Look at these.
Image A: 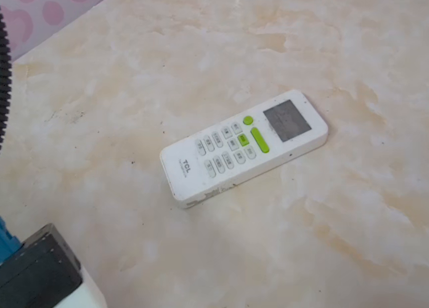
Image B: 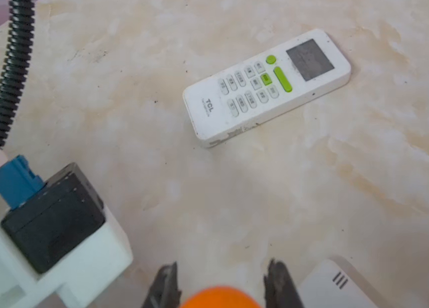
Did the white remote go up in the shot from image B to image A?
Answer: no
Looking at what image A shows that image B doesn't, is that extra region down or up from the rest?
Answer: up
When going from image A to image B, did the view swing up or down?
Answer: down
